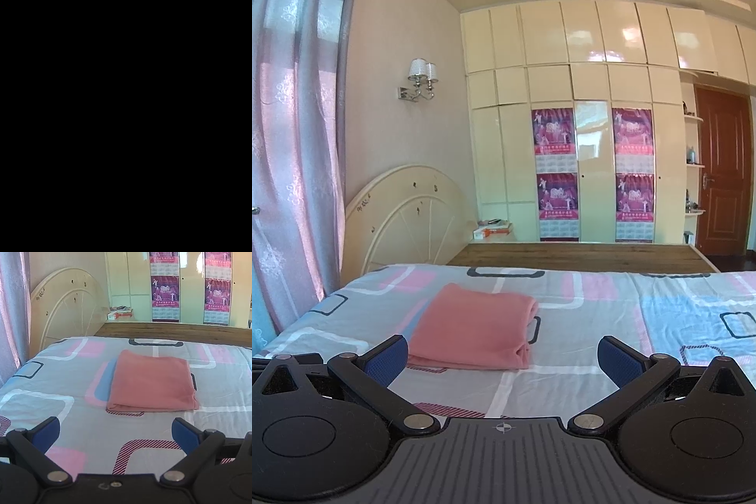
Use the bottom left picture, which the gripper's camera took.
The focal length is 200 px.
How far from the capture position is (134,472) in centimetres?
37.8

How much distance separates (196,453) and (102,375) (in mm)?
627

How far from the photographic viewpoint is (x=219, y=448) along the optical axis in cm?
8.4

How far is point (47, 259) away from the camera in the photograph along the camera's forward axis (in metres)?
1.161

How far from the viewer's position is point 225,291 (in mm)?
2340

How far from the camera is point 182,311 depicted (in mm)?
2622

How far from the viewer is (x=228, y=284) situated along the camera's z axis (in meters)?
2.279

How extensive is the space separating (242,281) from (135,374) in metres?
2.638

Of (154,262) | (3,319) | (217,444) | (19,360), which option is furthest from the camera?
(154,262)

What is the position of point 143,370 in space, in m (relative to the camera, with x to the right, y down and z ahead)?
(0.060, -0.027, 0.656)

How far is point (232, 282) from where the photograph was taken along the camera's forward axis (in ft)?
7.378

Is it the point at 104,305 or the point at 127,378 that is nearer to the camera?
the point at 127,378

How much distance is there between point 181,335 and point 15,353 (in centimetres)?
163.0

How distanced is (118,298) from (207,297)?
129.2 cm

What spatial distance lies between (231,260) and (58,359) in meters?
2.663

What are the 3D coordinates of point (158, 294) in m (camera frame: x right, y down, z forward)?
(0.467, -1.166, 2.556)

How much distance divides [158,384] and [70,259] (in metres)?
1.503

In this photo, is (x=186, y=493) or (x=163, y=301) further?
(x=163, y=301)

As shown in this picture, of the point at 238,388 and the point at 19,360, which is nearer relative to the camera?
the point at 238,388

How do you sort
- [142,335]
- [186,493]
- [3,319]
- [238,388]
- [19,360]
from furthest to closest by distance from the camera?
[142,335] → [19,360] → [3,319] → [238,388] → [186,493]

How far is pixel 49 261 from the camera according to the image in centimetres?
119.1

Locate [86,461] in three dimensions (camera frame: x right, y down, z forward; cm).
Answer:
(-8.7, 18.8, 40.8)

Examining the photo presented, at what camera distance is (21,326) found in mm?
801
